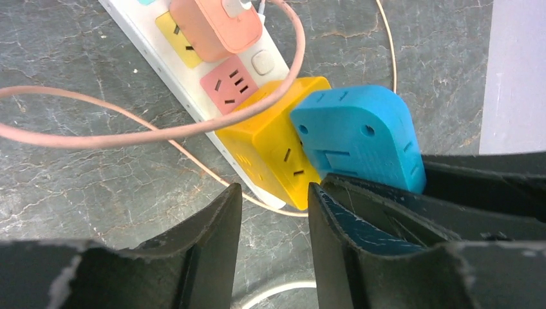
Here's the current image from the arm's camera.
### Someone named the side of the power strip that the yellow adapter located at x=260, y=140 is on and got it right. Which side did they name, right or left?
Right.

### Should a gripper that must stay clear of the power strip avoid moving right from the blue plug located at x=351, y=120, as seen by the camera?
No.

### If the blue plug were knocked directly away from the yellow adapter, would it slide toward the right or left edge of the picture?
Right.

